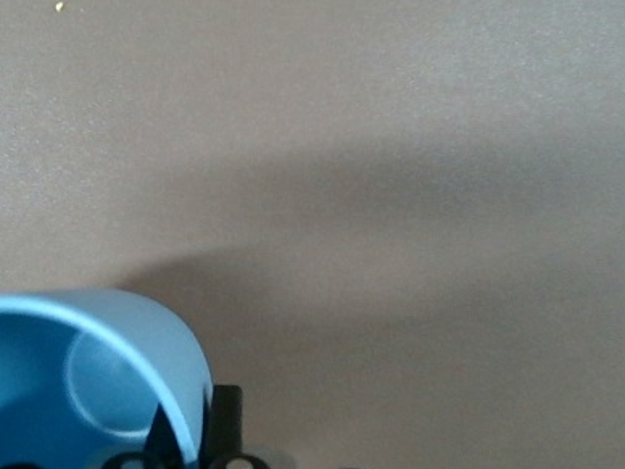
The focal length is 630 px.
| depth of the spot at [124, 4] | 21 cm |
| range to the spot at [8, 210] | 21 cm |
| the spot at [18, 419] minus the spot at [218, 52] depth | -4 cm |
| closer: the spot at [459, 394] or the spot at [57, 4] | The spot at [57, 4] |
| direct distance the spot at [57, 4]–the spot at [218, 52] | 6 cm |
